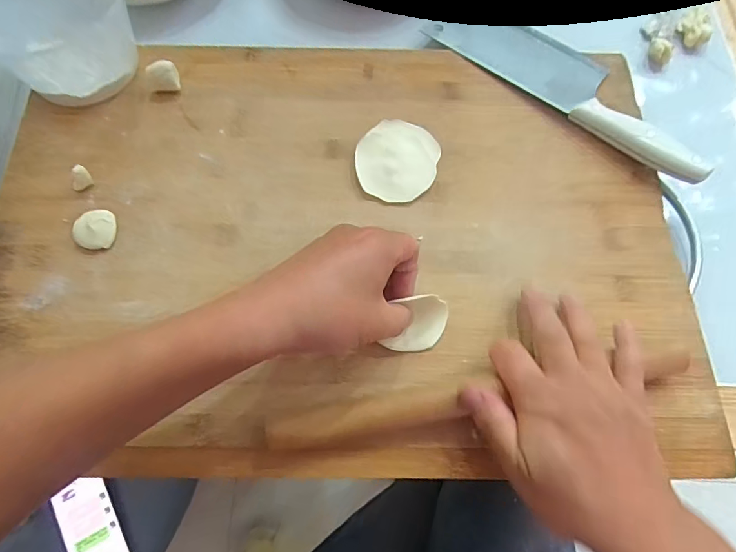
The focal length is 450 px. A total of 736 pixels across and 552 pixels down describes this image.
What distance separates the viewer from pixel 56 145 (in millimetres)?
396

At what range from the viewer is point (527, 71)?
0.439 meters

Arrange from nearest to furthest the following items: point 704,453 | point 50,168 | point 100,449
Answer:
1. point 100,449
2. point 704,453
3. point 50,168

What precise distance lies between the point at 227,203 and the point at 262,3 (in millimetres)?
274

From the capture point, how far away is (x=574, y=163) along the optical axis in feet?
1.355

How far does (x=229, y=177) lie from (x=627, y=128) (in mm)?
352

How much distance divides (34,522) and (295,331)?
0.564 m

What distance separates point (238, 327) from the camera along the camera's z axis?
23.2 cm

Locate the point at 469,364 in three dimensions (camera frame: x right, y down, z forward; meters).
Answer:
(0.076, 0.067, 0.343)

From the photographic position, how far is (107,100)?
41.1 cm

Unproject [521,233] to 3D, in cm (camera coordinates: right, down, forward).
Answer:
(13.0, -3.6, 38.8)

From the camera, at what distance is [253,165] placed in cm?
39.9

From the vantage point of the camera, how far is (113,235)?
14.21 inches

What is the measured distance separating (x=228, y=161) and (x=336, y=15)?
0.780 feet

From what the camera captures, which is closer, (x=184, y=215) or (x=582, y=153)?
(x=184, y=215)

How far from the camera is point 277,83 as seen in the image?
1.413 ft

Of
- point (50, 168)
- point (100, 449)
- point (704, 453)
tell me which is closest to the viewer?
point (100, 449)

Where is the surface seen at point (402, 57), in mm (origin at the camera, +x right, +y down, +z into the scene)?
(34, -216, 445)

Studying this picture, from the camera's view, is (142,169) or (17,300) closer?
(17,300)

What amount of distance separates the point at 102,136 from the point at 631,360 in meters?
0.467

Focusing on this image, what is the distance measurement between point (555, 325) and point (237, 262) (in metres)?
0.248

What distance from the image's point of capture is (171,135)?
0.403 metres
